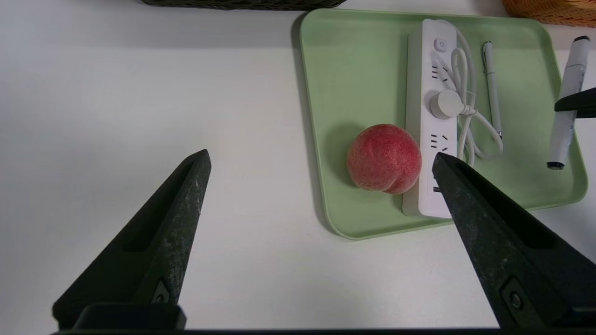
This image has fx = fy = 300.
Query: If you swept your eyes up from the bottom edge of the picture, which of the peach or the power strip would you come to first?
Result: the peach
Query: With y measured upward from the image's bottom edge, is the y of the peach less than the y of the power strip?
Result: yes
